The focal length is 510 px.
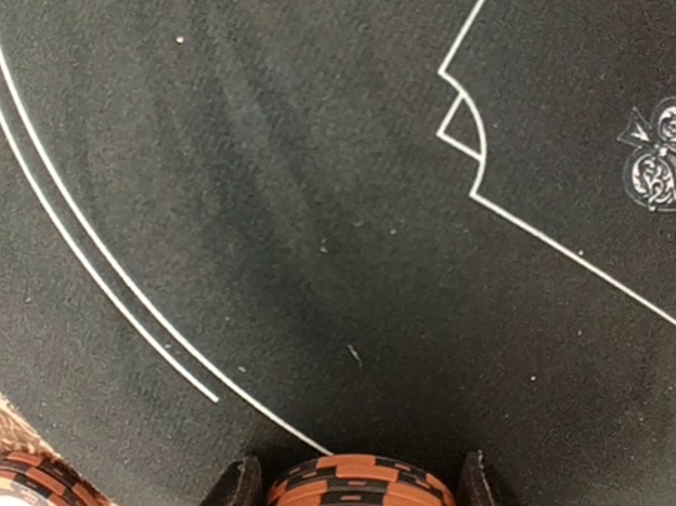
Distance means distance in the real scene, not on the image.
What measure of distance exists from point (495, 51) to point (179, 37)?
50mm

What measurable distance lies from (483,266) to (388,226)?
0.017 metres

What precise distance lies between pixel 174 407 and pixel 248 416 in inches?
0.60

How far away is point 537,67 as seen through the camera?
72 millimetres

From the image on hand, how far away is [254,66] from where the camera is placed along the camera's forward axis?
75 millimetres

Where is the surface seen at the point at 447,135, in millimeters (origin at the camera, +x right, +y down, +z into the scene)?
(17, -18, 76)

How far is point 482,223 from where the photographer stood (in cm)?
8.0

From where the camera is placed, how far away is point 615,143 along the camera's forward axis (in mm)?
74

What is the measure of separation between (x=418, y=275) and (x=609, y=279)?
0.114 feet

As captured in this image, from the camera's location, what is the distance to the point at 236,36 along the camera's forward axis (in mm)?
74

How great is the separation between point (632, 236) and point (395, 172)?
4.3 centimetres

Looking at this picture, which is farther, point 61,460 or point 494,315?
point 61,460

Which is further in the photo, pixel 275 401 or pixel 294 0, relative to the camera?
pixel 275 401

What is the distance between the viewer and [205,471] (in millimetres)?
99

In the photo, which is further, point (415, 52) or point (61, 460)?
point (61, 460)

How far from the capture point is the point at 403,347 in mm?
87

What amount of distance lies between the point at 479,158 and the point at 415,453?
5.7 cm

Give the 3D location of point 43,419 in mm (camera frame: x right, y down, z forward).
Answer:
(-68, 39, 100)

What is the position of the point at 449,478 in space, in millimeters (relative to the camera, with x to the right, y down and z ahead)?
(22, 46, 95)

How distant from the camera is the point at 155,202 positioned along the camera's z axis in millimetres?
83

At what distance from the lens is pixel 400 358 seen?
8.8 centimetres
